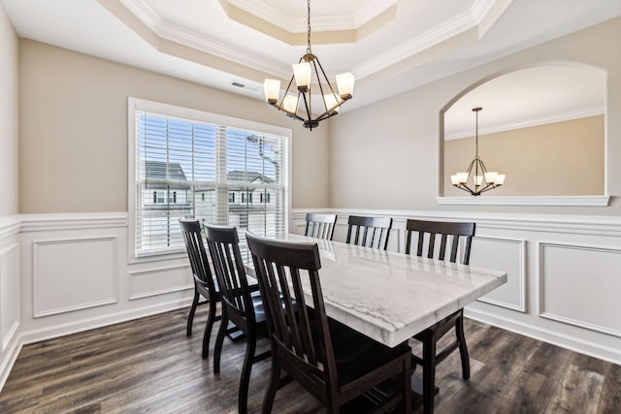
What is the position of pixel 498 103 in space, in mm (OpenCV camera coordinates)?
(2830, -1565, 4281)

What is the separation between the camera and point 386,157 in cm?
361

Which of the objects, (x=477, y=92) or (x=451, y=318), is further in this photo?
(x=477, y=92)

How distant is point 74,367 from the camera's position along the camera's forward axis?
1.95 metres

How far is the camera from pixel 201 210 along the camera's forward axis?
10.4 ft

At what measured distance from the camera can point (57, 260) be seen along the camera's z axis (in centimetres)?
241

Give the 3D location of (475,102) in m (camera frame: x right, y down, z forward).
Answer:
(2.48, -1.57, 4.27)

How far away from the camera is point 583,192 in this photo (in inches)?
177

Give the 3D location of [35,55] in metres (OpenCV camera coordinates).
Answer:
(-2.25, -1.24, 2.32)

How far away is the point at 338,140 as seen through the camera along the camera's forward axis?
427 cm

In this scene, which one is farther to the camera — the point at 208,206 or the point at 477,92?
the point at 477,92

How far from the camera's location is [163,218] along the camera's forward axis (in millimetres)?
2957

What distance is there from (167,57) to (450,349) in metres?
3.22

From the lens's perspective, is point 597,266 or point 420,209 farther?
point 420,209

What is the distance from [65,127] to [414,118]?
343cm

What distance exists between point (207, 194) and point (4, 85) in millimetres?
1721

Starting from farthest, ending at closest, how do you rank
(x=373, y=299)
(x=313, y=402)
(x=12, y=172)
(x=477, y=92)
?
(x=477, y=92) → (x=12, y=172) → (x=313, y=402) → (x=373, y=299)

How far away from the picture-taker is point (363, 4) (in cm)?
248

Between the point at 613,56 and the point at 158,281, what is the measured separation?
426 centimetres

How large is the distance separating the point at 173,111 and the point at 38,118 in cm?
106

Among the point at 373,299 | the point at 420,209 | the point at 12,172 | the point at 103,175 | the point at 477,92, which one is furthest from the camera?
the point at 477,92

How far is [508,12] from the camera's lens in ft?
6.47

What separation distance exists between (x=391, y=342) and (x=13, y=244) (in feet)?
8.93
